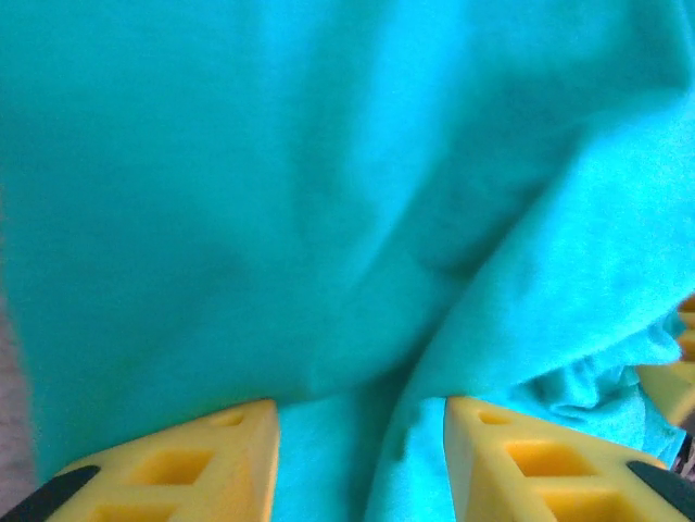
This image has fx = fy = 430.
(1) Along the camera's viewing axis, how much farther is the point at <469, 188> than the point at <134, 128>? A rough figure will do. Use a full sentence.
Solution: From the camera, the point at <469, 188> is more distant than the point at <134, 128> by 29 mm.
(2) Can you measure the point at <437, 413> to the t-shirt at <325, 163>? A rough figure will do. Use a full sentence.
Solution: The estimated distance from the t-shirt at <325, 163> to the point at <437, 413> is 60 mm.
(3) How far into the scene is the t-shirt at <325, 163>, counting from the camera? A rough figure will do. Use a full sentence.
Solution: From the lens, the t-shirt at <325, 163> is about 82 mm away.
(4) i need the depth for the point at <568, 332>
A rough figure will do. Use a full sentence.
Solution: The point at <568, 332> lies at roughly 95 mm from the camera.
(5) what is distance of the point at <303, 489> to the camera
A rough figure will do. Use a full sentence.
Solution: From where the picture was taken, the point at <303, 489> is about 95 mm away.
